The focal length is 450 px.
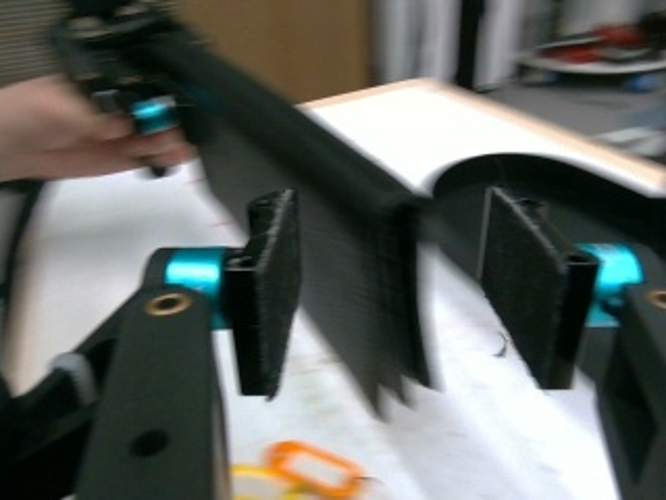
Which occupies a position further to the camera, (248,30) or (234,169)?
(248,30)

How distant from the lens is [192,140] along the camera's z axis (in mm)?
238

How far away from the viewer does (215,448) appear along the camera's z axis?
52 mm

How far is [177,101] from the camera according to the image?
0.222 metres

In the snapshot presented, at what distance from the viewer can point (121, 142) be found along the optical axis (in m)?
0.321

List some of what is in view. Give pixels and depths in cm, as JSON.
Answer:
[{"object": "case", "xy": [331, 238], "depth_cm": 14.9}]

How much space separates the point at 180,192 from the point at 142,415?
0.433 meters

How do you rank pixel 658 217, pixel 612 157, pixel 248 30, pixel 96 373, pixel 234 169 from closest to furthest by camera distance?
pixel 96 373 < pixel 234 169 < pixel 658 217 < pixel 612 157 < pixel 248 30

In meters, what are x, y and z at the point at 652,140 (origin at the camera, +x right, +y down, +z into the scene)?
(1.228, -0.420, 1.666)

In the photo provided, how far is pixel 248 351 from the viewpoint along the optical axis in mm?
86

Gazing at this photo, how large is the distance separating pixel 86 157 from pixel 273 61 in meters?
1.688

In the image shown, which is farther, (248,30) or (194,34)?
(248,30)

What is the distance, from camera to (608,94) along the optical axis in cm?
258.5

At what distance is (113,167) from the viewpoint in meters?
0.345

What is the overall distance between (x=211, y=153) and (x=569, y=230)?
0.277m

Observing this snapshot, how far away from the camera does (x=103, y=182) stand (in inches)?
19.46

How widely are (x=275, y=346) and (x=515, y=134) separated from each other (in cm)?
50.2

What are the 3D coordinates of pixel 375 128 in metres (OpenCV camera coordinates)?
(0.054, -0.152, 0.564)
